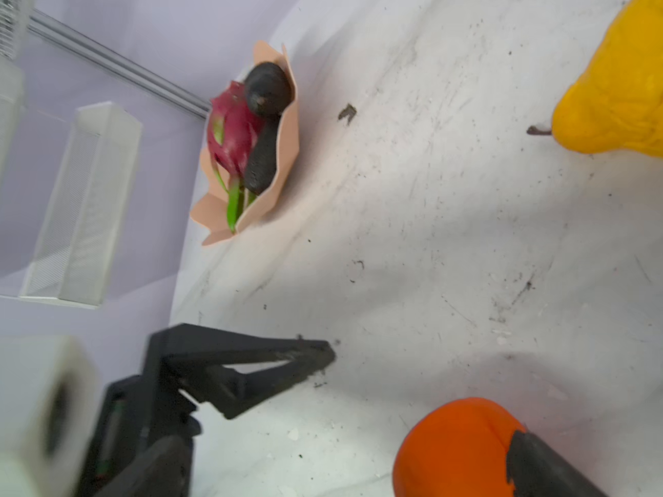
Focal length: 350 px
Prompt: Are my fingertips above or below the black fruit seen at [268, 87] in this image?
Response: Below.

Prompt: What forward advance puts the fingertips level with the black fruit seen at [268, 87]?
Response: 0.348 metres.

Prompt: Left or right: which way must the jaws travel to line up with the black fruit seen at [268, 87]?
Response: Left.

